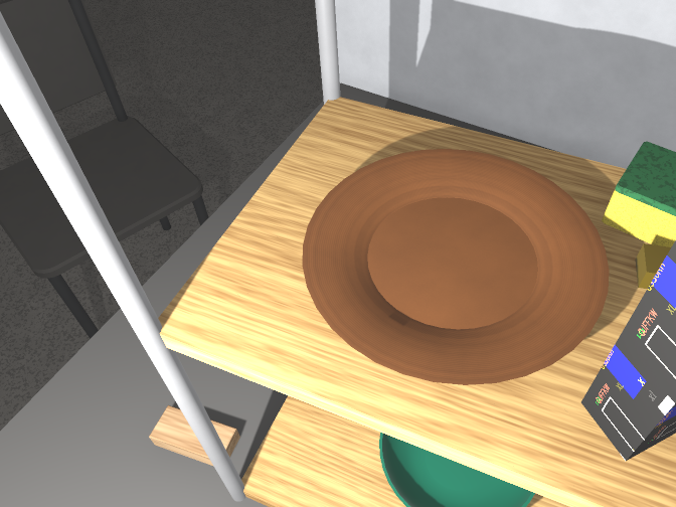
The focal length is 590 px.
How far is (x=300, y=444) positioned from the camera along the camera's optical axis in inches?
26.09

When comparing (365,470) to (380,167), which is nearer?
(380,167)

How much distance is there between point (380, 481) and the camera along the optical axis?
0.630 metres

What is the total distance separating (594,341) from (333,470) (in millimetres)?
364

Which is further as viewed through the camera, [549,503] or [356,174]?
[549,503]

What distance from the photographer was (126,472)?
26.53 inches

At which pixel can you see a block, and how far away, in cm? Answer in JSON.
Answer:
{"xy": [184, 440], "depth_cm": 66.6}

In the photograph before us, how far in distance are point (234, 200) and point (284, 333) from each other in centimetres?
58.0

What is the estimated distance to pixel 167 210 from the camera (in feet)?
4.933

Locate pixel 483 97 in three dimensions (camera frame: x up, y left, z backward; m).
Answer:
(0.264, -0.245, -0.984)

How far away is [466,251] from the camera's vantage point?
42.1 cm

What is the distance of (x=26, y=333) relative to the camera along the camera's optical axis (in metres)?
1.838

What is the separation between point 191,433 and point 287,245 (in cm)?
33.4

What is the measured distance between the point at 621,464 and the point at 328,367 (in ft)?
0.586

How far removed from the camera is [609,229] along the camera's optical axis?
0.432 meters

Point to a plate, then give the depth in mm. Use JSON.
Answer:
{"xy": [455, 267], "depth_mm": 413}

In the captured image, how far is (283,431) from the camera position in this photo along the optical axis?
67.4 centimetres

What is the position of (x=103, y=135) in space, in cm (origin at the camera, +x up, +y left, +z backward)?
(32.8, 64.9, -169.1)
